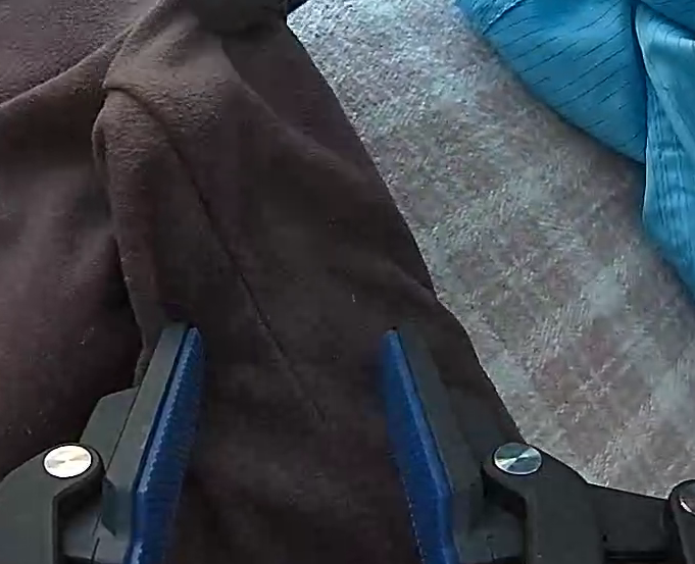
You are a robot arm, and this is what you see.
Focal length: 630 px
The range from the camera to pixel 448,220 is 172 mm.
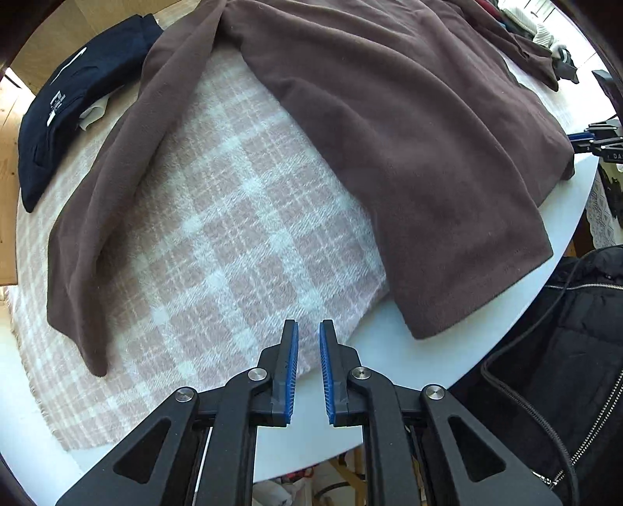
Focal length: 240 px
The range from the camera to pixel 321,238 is 146 mm.
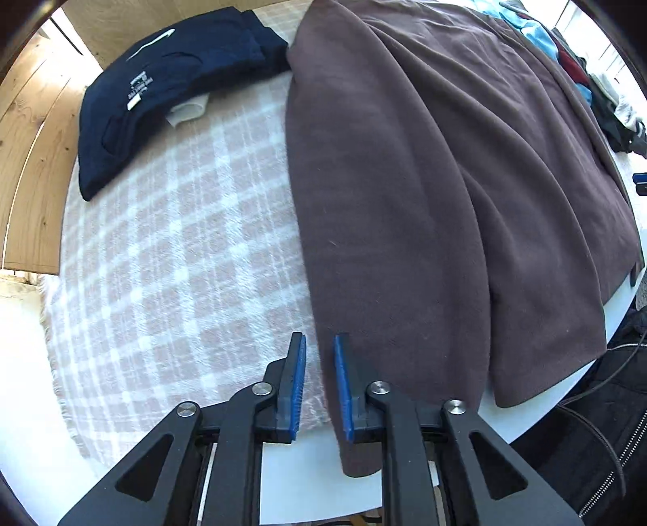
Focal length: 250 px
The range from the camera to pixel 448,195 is 125 mm.
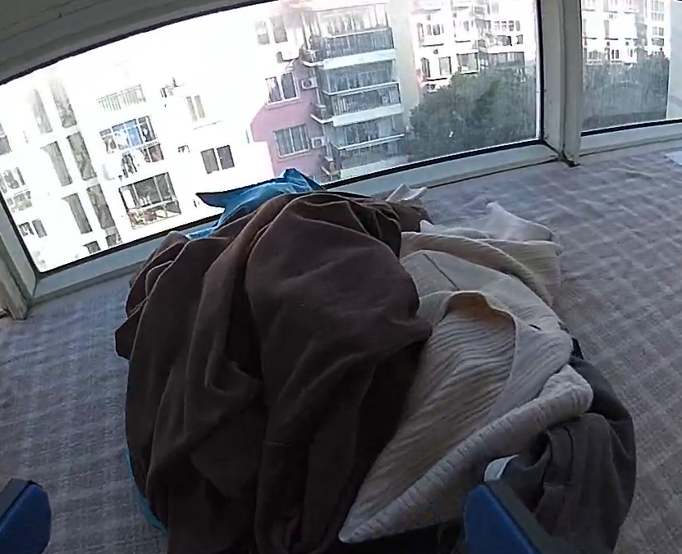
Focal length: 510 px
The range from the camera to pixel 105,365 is 496 mm.
